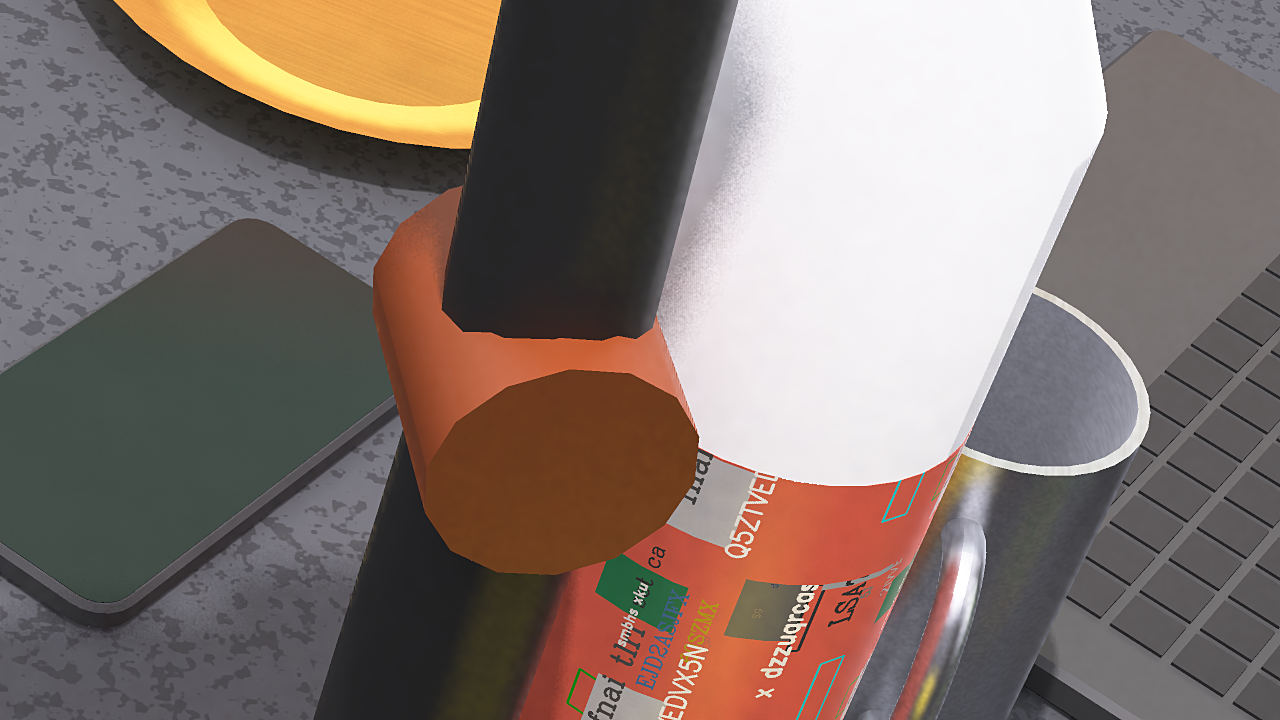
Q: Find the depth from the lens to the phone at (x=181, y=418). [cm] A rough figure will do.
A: 88
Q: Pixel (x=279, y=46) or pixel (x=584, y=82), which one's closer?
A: pixel (x=584, y=82)
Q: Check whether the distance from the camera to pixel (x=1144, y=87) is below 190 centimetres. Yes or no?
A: Yes
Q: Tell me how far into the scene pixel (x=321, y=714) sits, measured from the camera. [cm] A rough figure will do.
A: 70
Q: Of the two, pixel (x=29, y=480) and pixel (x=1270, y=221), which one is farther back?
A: pixel (x=1270, y=221)
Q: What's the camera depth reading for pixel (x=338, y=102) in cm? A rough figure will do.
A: 100
